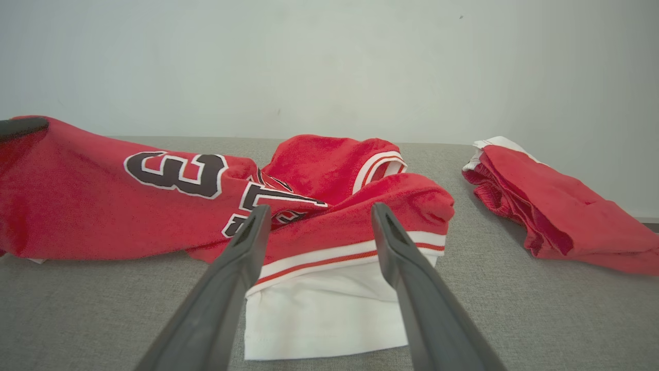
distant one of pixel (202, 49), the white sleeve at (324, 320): Pixel (202, 49)
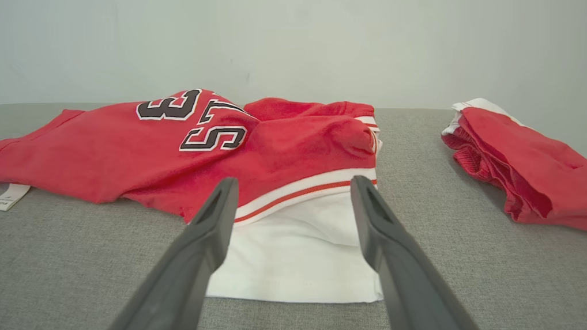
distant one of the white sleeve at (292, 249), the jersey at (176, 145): The jersey
